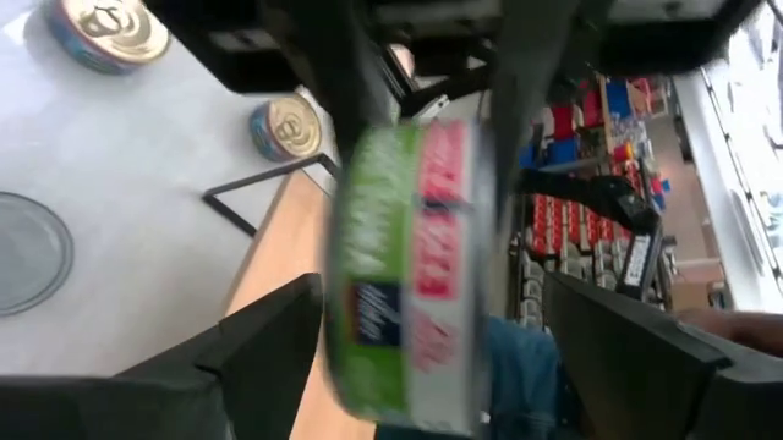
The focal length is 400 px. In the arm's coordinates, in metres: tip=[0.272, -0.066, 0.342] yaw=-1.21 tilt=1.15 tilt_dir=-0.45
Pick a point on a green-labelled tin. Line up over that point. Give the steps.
Green-labelled tin: at (416, 257)
Going straight down, the gripper lands at: (0, 334)
Error right in the image ≈ -0.029 m (measured parallel to the ground, though from here the point appears right of the landing spot)
Error up in the image ≈ 0.002 m
Image right, in the arm's axes = (cos(yaw), sin(yaw)) = (cos(-1.21), sin(-1.21)) = (0.353, -0.936)
Image up, in the arm's axes = (-sin(yaw), cos(yaw)) = (0.936, 0.353)
Move = error right × image right + error up × image up = -0.029 × (0.353, -0.936) + 0.002 × (0.936, 0.353) = (-0.008, 0.028) m
Target = tip + move = (0.272, -0.066) + (-0.008, 0.028) = (0.264, -0.038) m
Distance to move = √((-0.008)² + 0.028²) = 0.029 m
Already lined up (within 0.02 m)? 0.029 ≥ 0.02, so no
